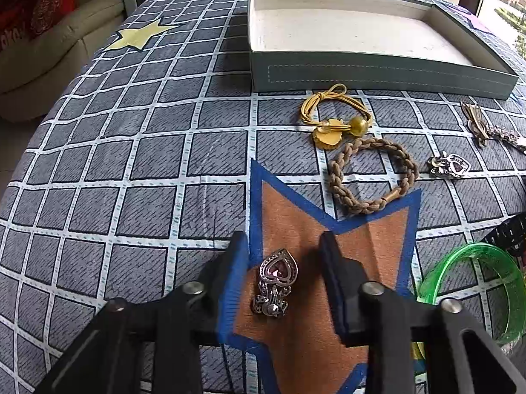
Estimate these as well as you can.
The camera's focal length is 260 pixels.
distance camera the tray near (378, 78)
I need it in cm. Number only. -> 19.7
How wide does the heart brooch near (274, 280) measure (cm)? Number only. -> 1.7
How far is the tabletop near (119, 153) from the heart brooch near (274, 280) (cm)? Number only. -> 14.0
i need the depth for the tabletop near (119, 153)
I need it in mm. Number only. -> 163
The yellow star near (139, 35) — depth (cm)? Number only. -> 29.8
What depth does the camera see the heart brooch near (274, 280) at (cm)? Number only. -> 11.3
